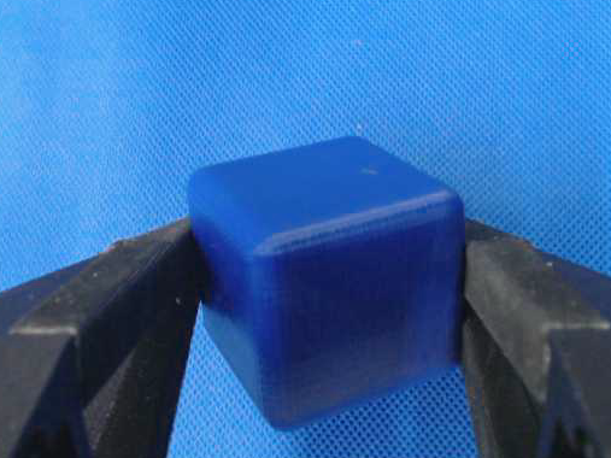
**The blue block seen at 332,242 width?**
4.7cm

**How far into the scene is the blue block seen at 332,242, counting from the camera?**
11.3cm

